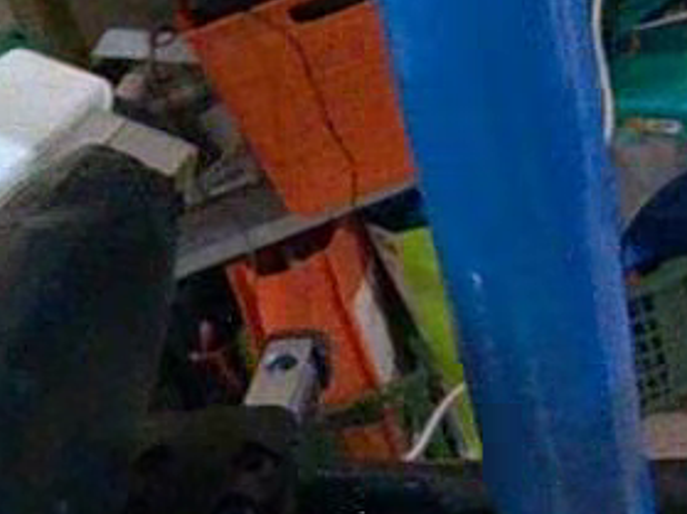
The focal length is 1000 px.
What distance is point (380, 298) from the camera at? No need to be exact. 103 cm
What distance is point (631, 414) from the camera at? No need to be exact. 11 cm
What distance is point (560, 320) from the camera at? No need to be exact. 10 cm
